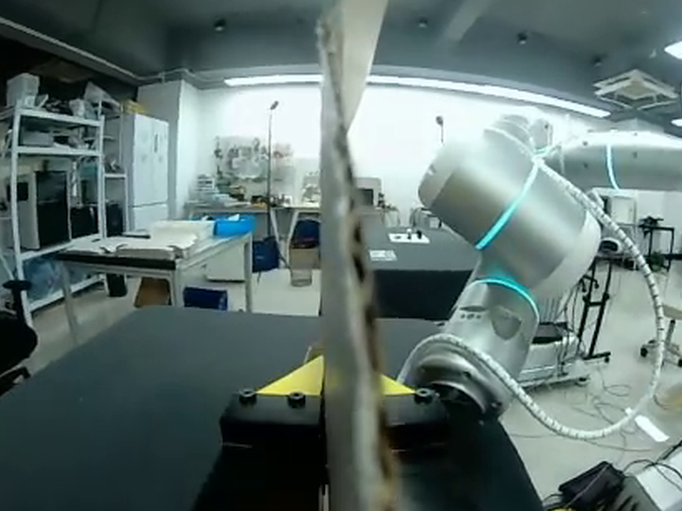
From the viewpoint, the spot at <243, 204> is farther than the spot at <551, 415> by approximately 3.14 m.
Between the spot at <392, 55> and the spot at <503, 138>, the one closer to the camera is the spot at <503, 138>.
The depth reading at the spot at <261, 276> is 3.87 m.
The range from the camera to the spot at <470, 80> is 4.00 m.
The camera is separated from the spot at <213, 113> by 4.60 m.
